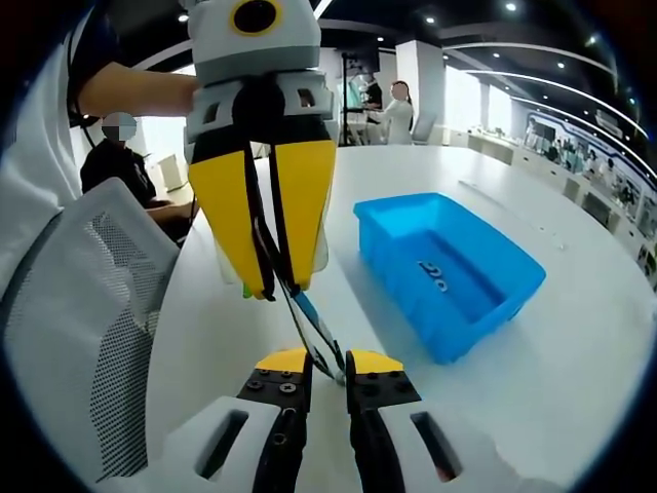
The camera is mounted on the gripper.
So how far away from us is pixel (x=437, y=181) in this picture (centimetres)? Approximately 43.3 centimeters
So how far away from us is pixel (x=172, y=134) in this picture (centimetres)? Approximately 283.4 centimeters
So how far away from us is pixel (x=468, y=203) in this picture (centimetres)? Approximately 33.8 centimeters
